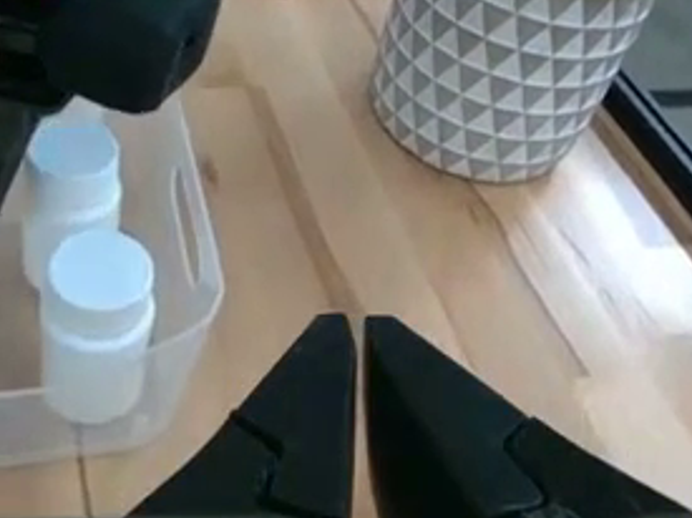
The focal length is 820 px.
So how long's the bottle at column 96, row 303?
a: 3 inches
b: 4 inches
a
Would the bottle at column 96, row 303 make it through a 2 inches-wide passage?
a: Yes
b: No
a
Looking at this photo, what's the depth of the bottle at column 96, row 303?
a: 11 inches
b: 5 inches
a
